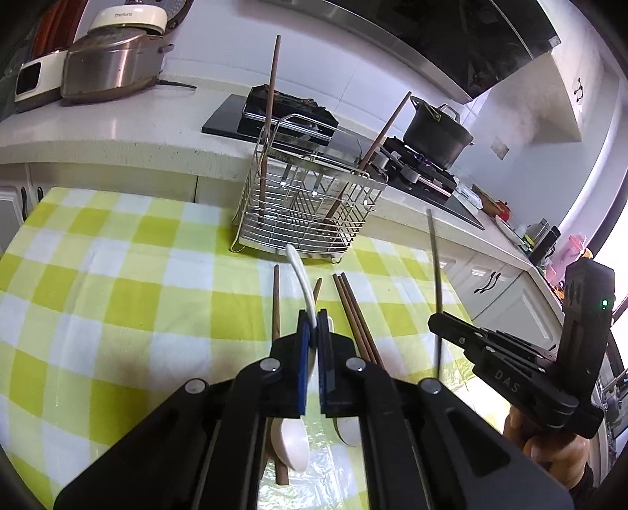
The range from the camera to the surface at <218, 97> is 54 centimeters.
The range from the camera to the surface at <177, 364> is 18 centimeters.
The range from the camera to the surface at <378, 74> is 70 centimeters.
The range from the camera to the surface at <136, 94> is 39 centimeters.
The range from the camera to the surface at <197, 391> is 6 centimeters.
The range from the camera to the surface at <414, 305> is 37 centimeters.
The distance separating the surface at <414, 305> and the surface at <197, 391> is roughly 38 centimeters.
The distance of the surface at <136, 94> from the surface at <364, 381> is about 73 centimeters.
